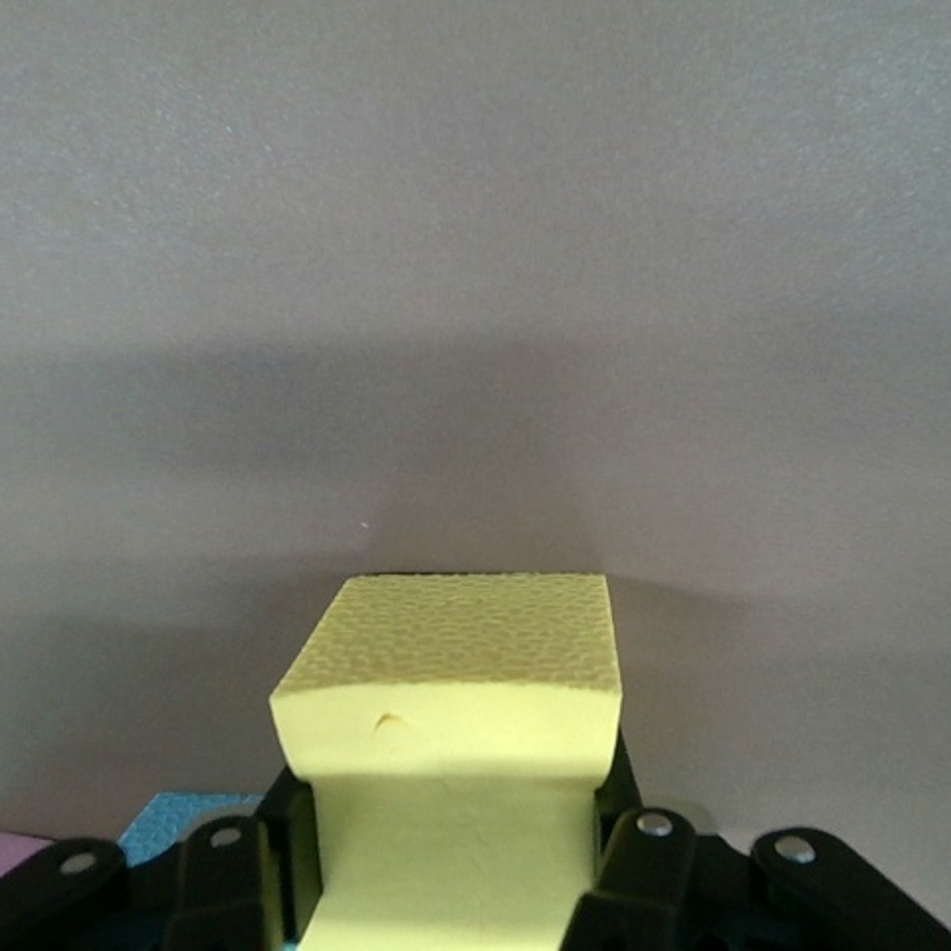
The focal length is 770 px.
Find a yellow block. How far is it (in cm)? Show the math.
Pixel: (444, 712)
Opposite edges: (288, 762), (609, 762)
Apparent size = 609 − 288 = 321 px
Real size ≈ 5.4 cm
Depth = focal length × real size / apparent size = 770 × 5.4 / 321 = 13.0 cm
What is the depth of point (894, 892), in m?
0.10
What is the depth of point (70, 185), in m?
0.17
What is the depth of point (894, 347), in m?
0.16
